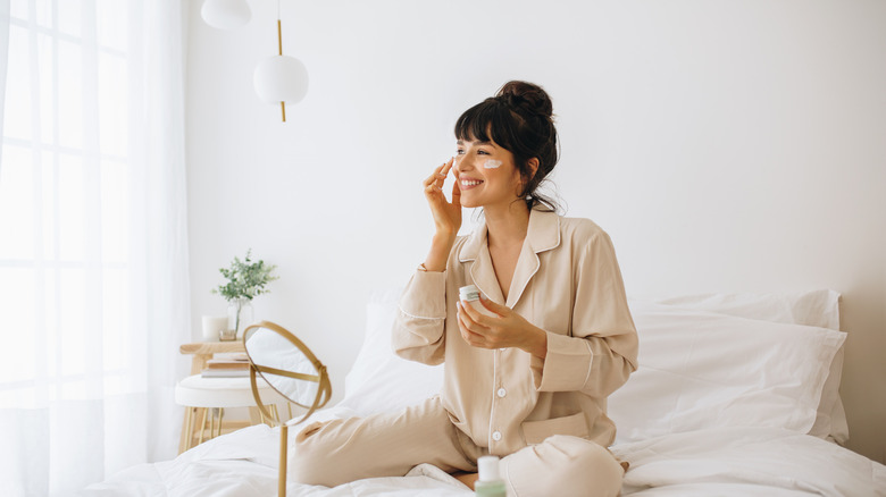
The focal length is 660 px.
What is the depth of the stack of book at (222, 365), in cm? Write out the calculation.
Edge pixels: (201, 370), (249, 370)
True size ≈ 16.7 cm
Apparent size = 249 - 201 = 48 px
Distance from the camera = focal length × true size / apparent size = 660 × 16.7 / 48 = 229.6 cm
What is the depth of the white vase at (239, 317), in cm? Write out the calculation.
Edge pixels: (242, 299), (236, 339)
True size ≈ 17.7 cm
Apparent size = √((242 - 236)² + (339 - 299)²) = 40 px
Distance from the camera = focal length × true size / apparent size = 660 × 17.7 / 40 = 292.1 cm
